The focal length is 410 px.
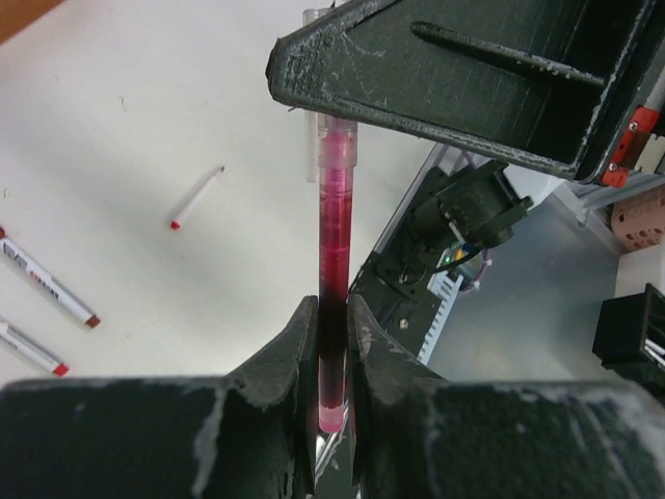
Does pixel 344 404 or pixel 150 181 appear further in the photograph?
pixel 150 181

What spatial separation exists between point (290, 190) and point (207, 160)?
9.5 centimetres

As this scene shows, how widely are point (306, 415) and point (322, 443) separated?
357 millimetres

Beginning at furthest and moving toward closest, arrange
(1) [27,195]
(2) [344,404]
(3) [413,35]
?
(1) [27,195]
(2) [344,404]
(3) [413,35]

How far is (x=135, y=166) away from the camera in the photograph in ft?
1.29

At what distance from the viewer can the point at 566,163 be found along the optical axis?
103 millimetres

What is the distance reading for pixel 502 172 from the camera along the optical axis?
40.6 centimetres

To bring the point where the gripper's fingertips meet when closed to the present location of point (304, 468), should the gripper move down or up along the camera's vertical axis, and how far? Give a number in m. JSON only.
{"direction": "down", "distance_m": 0.022}

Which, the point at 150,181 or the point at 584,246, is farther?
the point at 584,246

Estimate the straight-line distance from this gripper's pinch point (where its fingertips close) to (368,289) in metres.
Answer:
0.33

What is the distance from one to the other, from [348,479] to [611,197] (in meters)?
0.65

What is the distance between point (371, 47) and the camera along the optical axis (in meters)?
0.09

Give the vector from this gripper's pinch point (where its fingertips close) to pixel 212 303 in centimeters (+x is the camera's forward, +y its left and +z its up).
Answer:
(24.2, 12.0, -3.3)

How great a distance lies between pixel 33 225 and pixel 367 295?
0.33m

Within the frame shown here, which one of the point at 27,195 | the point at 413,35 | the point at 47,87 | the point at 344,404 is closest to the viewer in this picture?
the point at 413,35

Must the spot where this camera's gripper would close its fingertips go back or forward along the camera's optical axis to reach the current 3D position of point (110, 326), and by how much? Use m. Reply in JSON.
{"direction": "forward", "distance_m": 0.197}

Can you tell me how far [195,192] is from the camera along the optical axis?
41.2 centimetres

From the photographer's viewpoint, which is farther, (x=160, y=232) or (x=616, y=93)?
(x=160, y=232)

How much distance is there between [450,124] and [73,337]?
1.163 feet

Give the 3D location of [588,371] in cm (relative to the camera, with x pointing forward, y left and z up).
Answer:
(60.5, -37.6, -18.5)

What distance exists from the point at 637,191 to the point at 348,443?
0.63 meters

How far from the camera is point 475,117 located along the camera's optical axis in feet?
0.33

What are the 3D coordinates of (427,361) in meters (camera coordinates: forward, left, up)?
(0.481, -0.105, -0.134)

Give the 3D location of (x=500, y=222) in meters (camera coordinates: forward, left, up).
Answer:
(0.401, -0.160, 0.026)

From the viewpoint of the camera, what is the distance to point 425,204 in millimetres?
490

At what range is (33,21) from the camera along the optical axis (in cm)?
39.0

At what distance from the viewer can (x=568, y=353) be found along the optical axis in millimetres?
597
